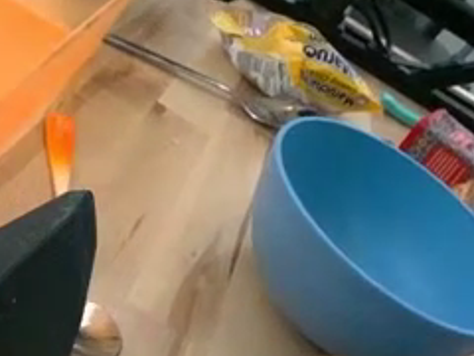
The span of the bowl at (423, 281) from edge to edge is 125 millimetres.
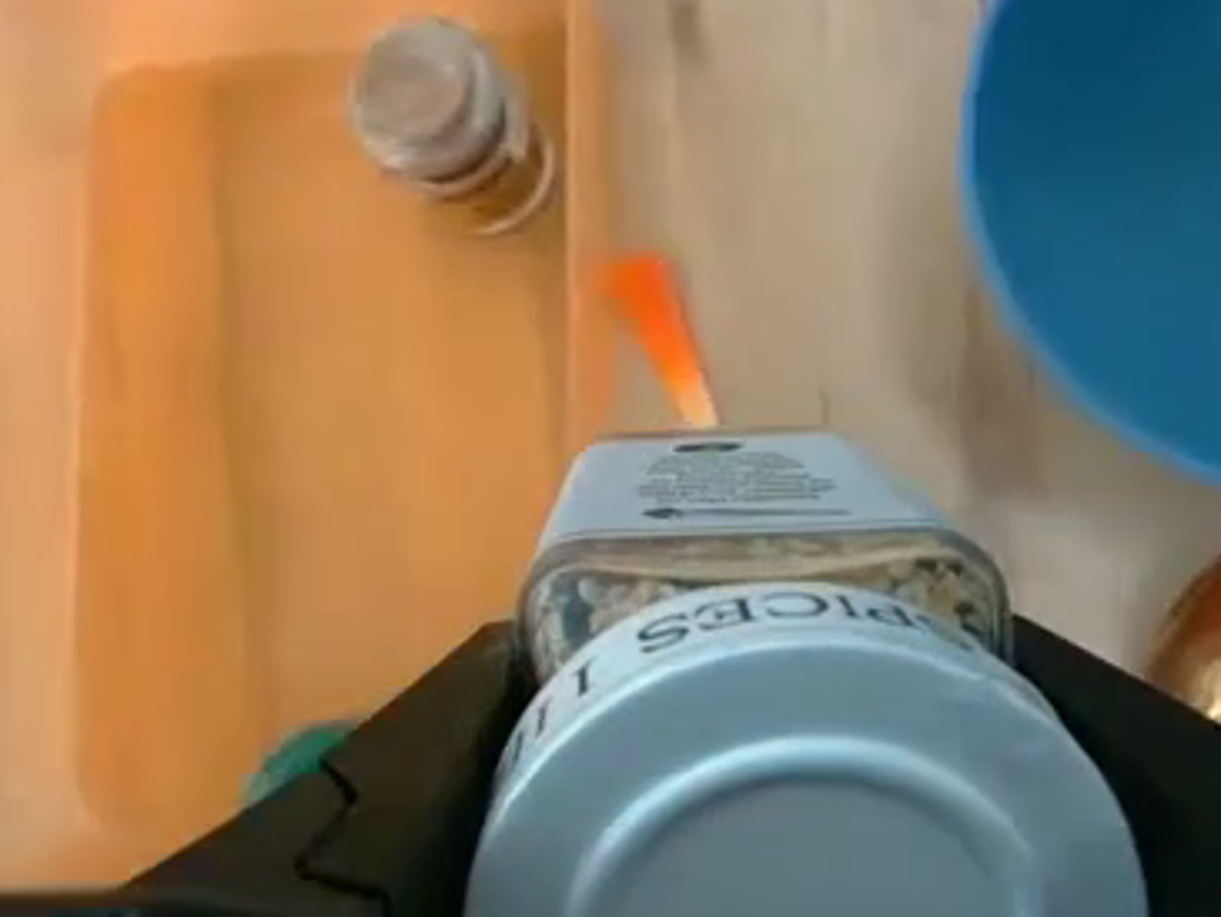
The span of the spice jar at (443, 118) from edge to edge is 38 millimetres.
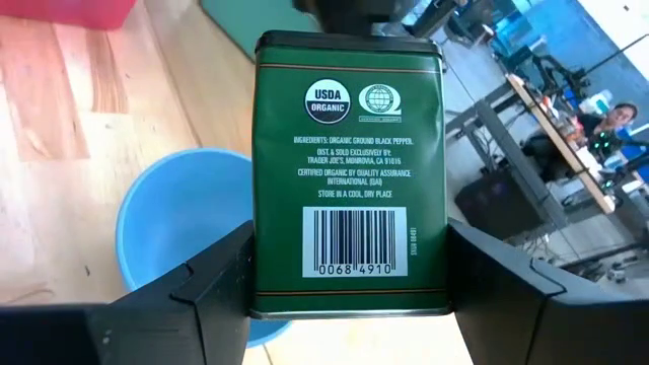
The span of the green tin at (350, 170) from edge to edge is 54 millimetres.
